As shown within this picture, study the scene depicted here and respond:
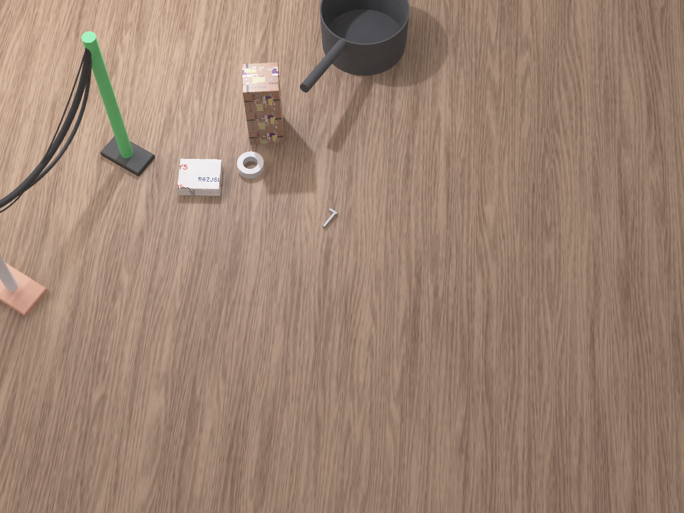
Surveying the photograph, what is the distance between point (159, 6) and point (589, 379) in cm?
131.3

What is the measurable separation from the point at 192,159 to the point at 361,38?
506 mm

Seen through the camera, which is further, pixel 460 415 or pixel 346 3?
pixel 346 3

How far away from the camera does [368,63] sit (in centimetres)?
242.1

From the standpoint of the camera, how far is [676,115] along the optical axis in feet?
7.91

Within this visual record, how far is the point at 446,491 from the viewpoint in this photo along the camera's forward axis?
2.02 meters

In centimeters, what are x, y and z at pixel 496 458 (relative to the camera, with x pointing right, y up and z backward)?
(29.3, -38.2, -204.8)

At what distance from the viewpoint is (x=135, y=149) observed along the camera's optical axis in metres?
2.36

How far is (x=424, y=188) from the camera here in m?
2.33

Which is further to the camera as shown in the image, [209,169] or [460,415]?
[209,169]

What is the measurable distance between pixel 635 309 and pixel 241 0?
1.16 meters

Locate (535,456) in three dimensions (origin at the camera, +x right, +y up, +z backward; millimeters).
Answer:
(366, -378, -2050)

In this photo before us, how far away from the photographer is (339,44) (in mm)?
2358

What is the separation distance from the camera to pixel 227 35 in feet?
8.26

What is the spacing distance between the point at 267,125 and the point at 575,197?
2.217 ft

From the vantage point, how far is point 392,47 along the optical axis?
7.886 ft

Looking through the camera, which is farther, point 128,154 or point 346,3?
point 346,3

